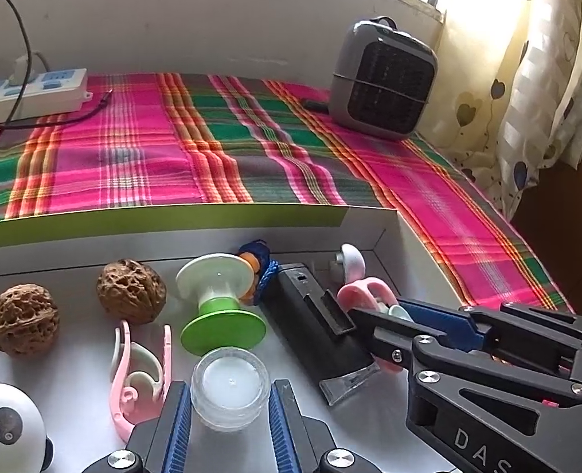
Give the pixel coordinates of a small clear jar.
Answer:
(229, 379)

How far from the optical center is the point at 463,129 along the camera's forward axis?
63.5 centimetres

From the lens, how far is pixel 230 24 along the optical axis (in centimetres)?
45.8

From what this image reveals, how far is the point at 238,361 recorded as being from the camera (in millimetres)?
115

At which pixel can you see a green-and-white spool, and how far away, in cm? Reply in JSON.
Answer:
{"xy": [221, 302], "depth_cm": 13.0}

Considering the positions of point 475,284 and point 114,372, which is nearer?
point 114,372

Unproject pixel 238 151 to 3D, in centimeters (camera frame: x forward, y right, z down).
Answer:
(27.7, -4.0, -6.9)

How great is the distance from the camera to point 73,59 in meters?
0.385

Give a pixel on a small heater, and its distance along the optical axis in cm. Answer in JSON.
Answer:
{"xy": [384, 78], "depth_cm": 35.5}

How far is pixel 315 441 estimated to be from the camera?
0.267ft

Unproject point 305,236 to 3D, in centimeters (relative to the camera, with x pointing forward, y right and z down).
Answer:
(19.4, 0.8, 0.0)

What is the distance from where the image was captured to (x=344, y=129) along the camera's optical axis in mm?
392

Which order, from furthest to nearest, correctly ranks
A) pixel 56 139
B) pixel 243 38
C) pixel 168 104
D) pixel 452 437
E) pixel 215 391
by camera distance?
pixel 243 38
pixel 168 104
pixel 56 139
pixel 215 391
pixel 452 437

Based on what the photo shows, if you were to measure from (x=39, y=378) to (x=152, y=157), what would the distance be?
0.169m

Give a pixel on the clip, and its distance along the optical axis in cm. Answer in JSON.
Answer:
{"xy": [367, 292], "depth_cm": 15.9}

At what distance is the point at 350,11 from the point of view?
0.507m

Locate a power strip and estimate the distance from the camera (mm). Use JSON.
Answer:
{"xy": [55, 99], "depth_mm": 259}

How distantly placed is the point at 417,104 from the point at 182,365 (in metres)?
0.379

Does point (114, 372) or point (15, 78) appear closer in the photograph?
point (114, 372)

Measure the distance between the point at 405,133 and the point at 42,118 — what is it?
1.268 feet

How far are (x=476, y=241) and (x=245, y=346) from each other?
259 millimetres

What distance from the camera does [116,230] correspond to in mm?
145
